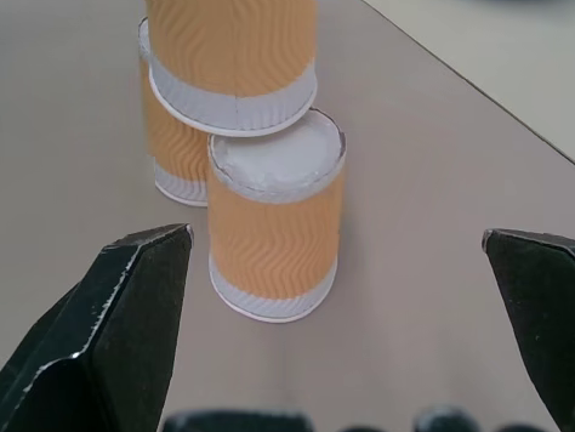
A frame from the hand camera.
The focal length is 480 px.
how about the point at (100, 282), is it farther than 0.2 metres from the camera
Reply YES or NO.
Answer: NO
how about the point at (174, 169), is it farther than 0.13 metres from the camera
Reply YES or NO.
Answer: YES
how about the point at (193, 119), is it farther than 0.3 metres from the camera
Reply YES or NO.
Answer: NO
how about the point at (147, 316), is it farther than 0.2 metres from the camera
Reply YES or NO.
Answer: NO
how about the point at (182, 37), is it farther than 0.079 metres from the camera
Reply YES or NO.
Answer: YES
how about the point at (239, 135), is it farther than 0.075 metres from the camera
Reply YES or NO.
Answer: YES
